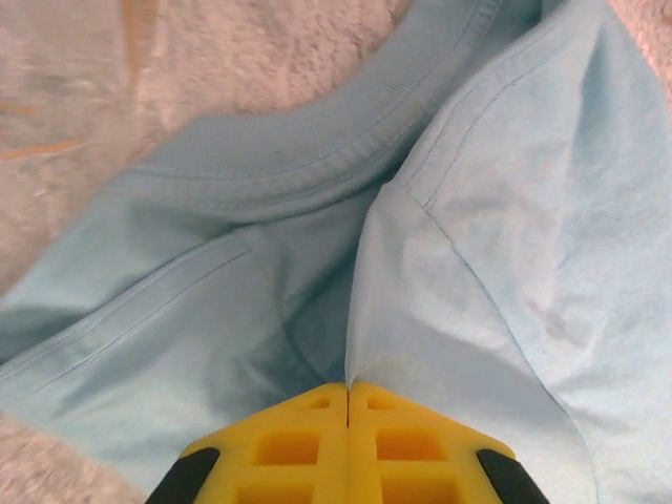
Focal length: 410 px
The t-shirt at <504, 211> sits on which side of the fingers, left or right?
For the t-shirt at <504, 211>, it's right.
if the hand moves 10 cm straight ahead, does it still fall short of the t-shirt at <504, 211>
no
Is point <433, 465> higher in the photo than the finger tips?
No.
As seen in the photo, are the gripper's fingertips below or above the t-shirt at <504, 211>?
In the photo, the gripper's fingertips are below the t-shirt at <504, 211>.
